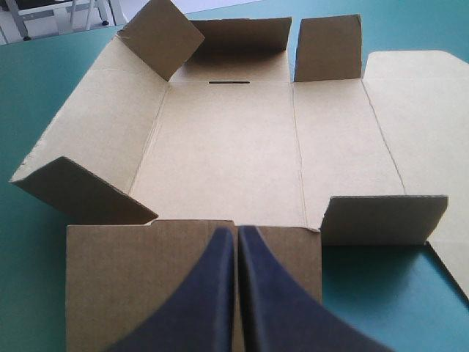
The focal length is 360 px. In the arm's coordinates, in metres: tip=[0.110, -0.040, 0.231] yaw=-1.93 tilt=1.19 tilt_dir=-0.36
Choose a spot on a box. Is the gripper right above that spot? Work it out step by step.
Box: at (227, 147)
Going straight down, the gripper lands: below the image
Error right in the image ≈ -0.004 m
Error up in the image ≈ 0.222 m
Image right, in the arm's axes = (cos(yaw), sin(yaw)) = (cos(-1.93), sin(-1.93)) = (-0.352, -0.936)
Image up, in the arm's axes = (-sin(yaw), cos(yaw)) = (0.936, -0.352)
Move = error right * image right + error up * image up = -0.004 * (-0.352, -0.936) + 0.222 * (0.936, -0.352) = (0.209, -0.074) m
New position = tip + move = (0.110, -0.040) + (0.209, -0.074) = (0.319, -0.114) m
Length of the move = sqrt(0.209^2 + (-0.074)^2) = 0.222 m
Lined up (within 0.02 m)? 0.222 >= 0.02, so no
